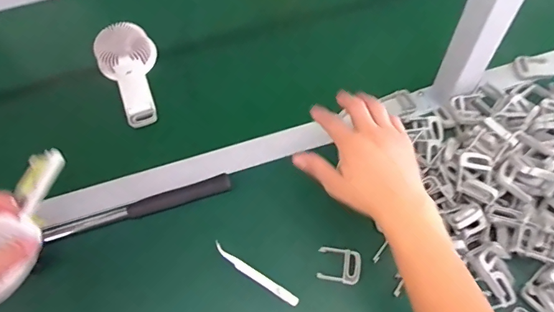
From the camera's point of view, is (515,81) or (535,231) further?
(515,81)

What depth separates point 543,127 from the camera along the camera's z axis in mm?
537

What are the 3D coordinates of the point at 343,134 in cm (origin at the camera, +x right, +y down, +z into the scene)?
(7.2, -2.3, 45.3)

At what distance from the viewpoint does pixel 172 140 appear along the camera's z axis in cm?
66.1

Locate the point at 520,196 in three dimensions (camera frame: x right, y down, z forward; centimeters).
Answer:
(29.2, 4.9, 49.8)

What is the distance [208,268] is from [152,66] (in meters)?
0.325

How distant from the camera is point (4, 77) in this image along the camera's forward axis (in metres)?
0.851

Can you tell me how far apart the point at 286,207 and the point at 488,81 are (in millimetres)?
344

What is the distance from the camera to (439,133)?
565 millimetres

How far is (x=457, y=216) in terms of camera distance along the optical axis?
48.9cm

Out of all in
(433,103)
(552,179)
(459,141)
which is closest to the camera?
(552,179)

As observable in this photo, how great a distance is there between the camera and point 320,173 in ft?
1.460

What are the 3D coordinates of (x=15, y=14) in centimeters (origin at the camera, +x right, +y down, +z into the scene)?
(-47.6, -25.8, 79.3)

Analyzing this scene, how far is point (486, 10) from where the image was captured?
0.459m

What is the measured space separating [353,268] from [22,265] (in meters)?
0.345

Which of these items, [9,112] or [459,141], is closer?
[459,141]

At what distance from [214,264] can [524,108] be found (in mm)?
500

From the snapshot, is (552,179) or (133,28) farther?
(133,28)

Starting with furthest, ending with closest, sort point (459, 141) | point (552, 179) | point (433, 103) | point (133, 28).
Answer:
point (133, 28) → point (433, 103) → point (459, 141) → point (552, 179)

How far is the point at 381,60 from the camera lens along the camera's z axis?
2.281ft

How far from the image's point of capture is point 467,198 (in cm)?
51.1

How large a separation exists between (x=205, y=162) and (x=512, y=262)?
407 millimetres

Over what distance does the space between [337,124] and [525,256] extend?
268 millimetres
